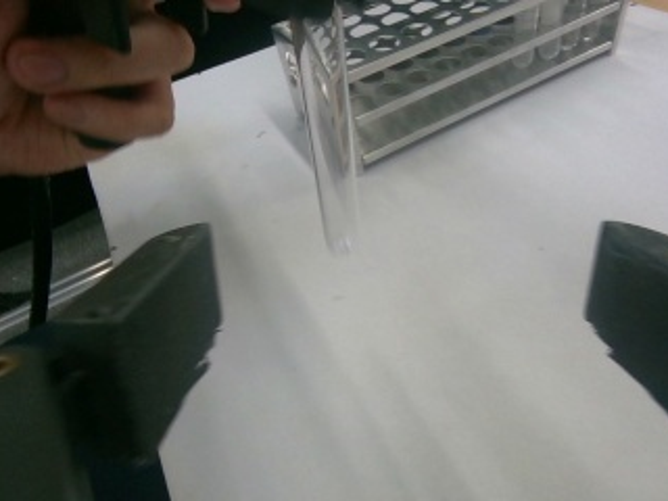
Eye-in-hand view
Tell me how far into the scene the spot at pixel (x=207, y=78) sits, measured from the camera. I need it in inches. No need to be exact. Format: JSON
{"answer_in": 18}
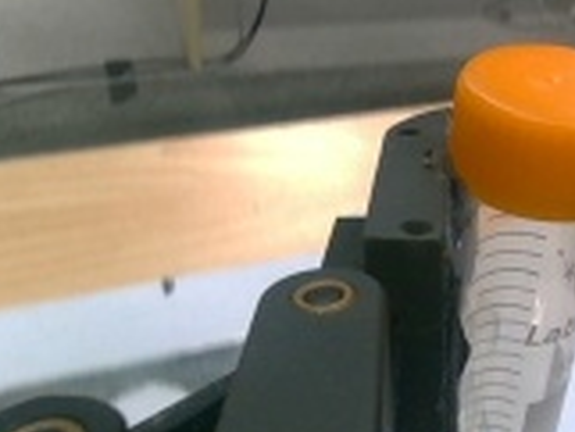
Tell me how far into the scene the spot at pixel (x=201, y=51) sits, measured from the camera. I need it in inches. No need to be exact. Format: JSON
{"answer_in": 63}
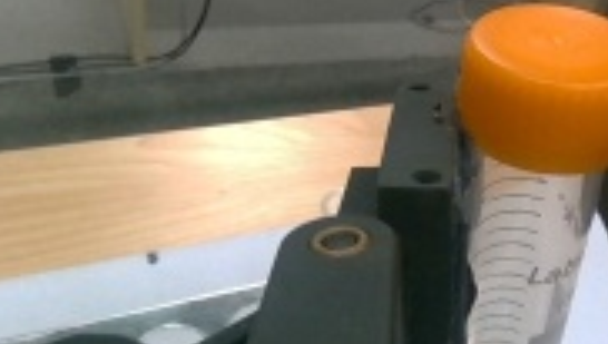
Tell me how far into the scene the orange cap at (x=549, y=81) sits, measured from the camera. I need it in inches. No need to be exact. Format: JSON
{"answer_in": 3}
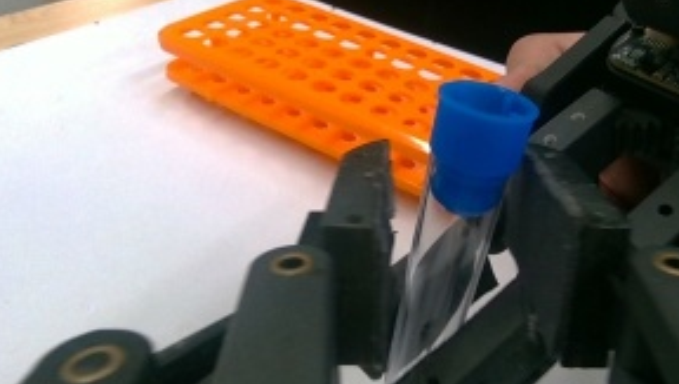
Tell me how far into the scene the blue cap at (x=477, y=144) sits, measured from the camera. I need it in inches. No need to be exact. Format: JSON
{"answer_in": 3}
